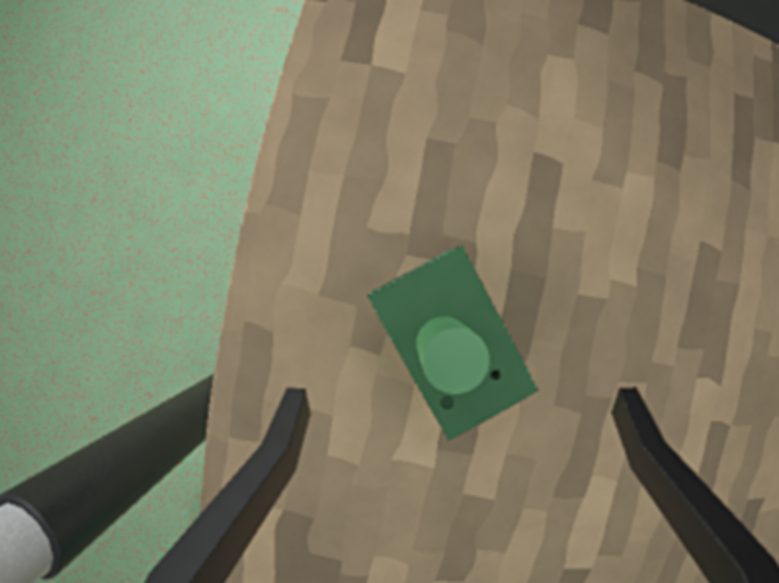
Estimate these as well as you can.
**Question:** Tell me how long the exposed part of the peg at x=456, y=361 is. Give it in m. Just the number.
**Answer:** 0.055

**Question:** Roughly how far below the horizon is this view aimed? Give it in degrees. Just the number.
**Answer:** 88

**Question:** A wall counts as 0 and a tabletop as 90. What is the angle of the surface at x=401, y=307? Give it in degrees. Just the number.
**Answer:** 90

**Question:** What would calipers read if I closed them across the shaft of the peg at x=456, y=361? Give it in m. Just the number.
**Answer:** 0.030

